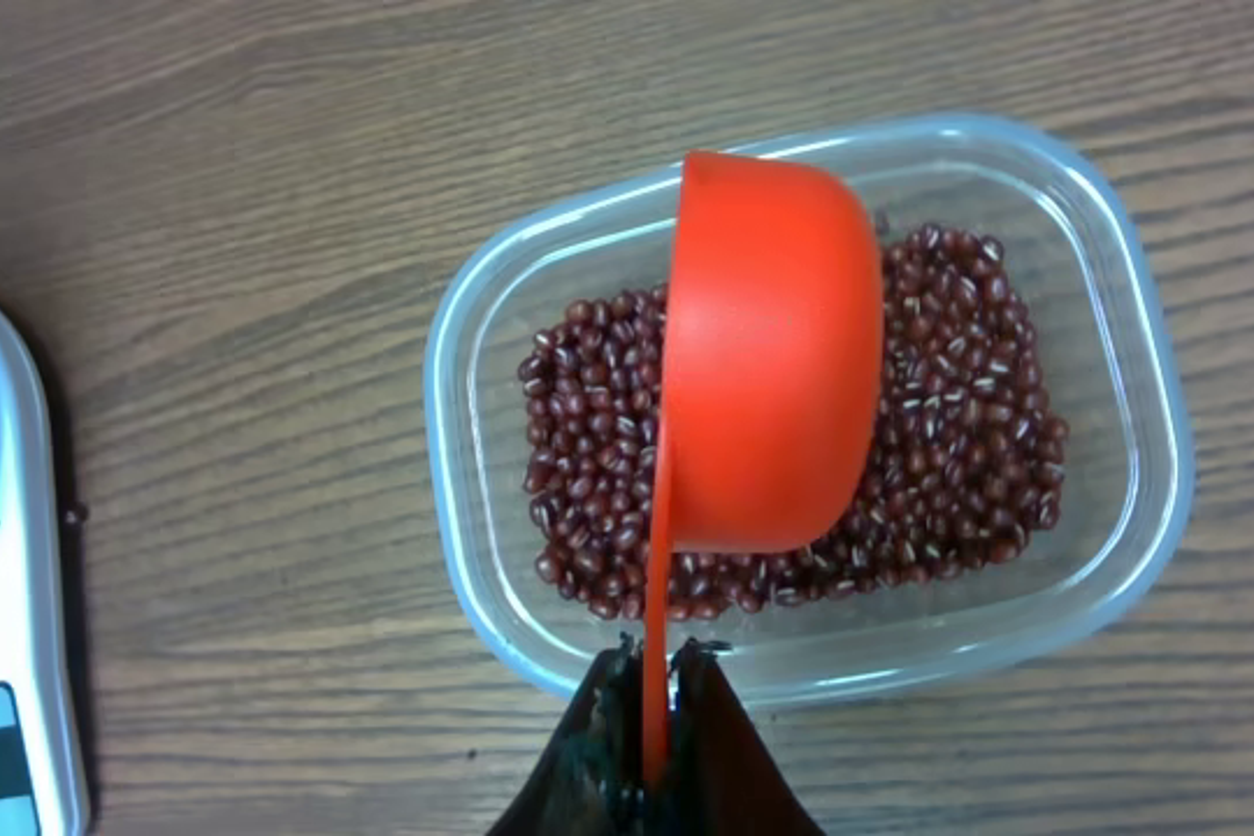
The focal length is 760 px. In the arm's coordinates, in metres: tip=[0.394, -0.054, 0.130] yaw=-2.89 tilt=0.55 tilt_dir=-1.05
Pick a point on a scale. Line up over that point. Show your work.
Scale: at (12, 786)
Where the gripper would land: (739, 589)
Error right in the image ≈ -0.244 m
Error up in the image ≈ -0.075 m
Image right, in the arm's axes = (cos(yaw), sin(yaw)) = (cos(-2.89), sin(-2.89)) = (-0.969, -0.249)
Image up, in the arm's axes = (-sin(yaw), cos(yaw)) = (0.249, -0.969)
Move = error right · image right + error up · image up = -0.244 · (-0.969, -0.249) + (-0.075) · (0.249, -0.969) = (0.218, 0.133) m
Goal = tip + move = (0.394, -0.054) + (0.218, 0.133) = (0.612, 0.079) m
Distance to move = √(0.218² + 0.133²) = 0.255 m
Lined up before moving (within 0.02 m)? 0.255 ≥ 0.02, so no
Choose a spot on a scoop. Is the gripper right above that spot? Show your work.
Scoop: at (769, 379)
Where the gripper would land: (739, 589)
Error right in the image ≈ 0.012 m
Error up in the image ≈ 0.041 m
Image right, in the arm's axes = (cos(yaw), sin(yaw)) = (cos(-2.89), sin(-2.89)) = (-0.969, -0.249)
Image up, in the arm's axes = (-sin(yaw), cos(yaw)) = (0.249, -0.969)
Move = error right · image right + error up · image up = 0.012 · (-0.969, -0.249) + 0.041 · (0.249, -0.969) = (-0.001, -0.043) m
Goal = tip + move = (0.394, -0.054) + (-0.001, -0.043) = (0.393, -0.097) m
Distance to move = √((-0.001)² + (-0.043)²) = 0.043 m
Lined up (within 0.02 m)? 0.043 ≥ 0.02, so no
